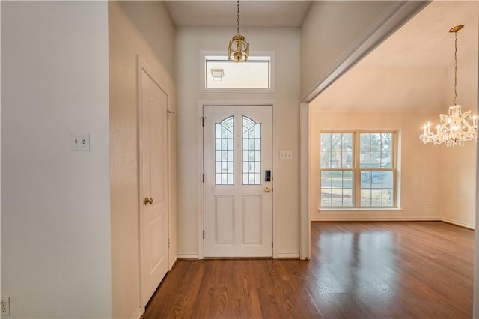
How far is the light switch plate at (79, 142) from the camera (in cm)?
137.0
